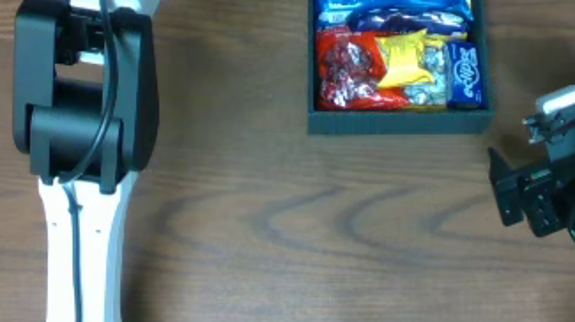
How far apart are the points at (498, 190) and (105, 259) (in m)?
0.34
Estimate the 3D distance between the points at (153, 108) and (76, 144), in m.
0.07
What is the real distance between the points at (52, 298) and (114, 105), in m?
0.18
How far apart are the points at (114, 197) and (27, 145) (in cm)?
7.4
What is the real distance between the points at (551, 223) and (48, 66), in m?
0.46
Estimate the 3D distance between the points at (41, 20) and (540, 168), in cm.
43.6
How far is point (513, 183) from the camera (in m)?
0.73
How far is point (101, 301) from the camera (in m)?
0.66
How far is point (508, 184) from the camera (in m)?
0.73
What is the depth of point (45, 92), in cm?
58.1
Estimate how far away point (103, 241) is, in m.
0.63
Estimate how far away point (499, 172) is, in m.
0.73
